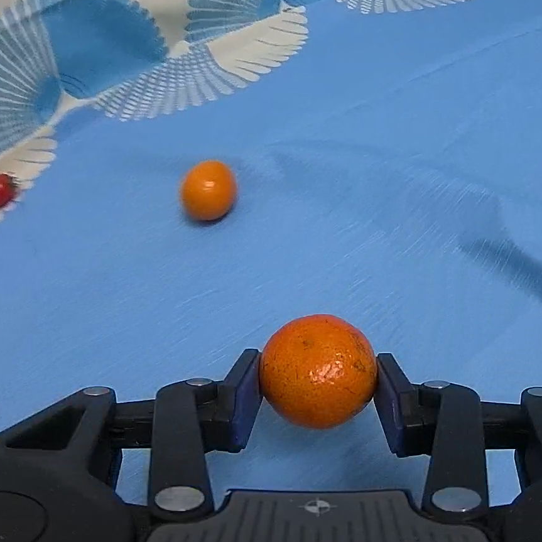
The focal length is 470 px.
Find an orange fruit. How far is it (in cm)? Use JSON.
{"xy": [318, 363], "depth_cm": 12.3}
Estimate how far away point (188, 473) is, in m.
0.06
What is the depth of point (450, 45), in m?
0.41
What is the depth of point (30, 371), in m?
0.23
